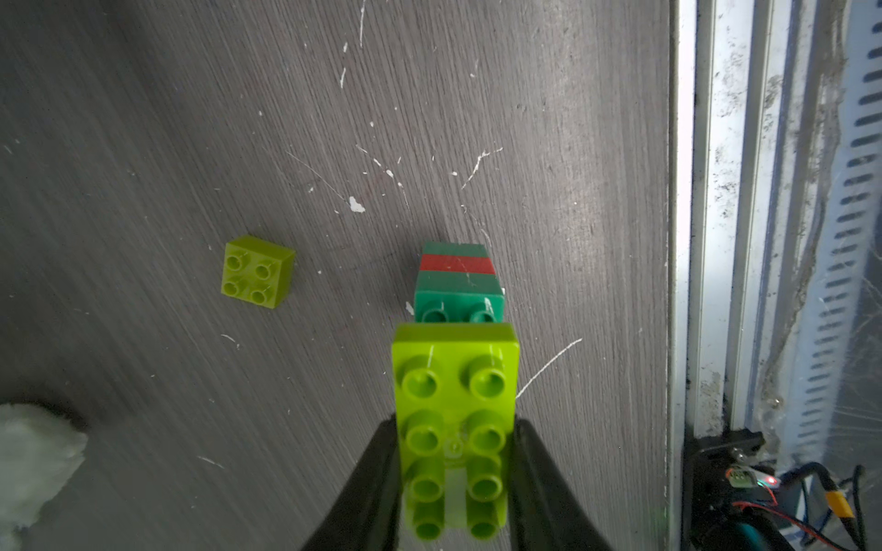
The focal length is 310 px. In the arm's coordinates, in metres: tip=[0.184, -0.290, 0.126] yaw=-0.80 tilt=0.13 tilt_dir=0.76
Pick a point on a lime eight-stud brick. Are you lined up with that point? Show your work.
Lime eight-stud brick: at (455, 430)
Going straight down, the gripper lands at: (449, 439)
Error right in the picture ≈ 0.002 m
Error up in the picture ≈ 0.018 m
Picture right, in the arm's axes = (cos(yaw), sin(yaw)) = (cos(-0.80), sin(-0.80)) = (0.697, -0.717)
Picture up, in the arm's axes = (-sin(yaw), cos(yaw)) = (0.717, 0.697)
Move = error right * picture right + error up * picture up = 0.002 * (0.697, -0.717) + 0.018 * (0.717, 0.697) = (0.014, 0.011) m
Target = tip + move = (0.184, -0.290) + (0.014, 0.011) = (0.198, -0.279) m
Length of the move = sqrt(0.014^2 + 0.011^2) = 0.018 m
Lined up (within 0.02 m)? 0.018 < 0.02, so yes
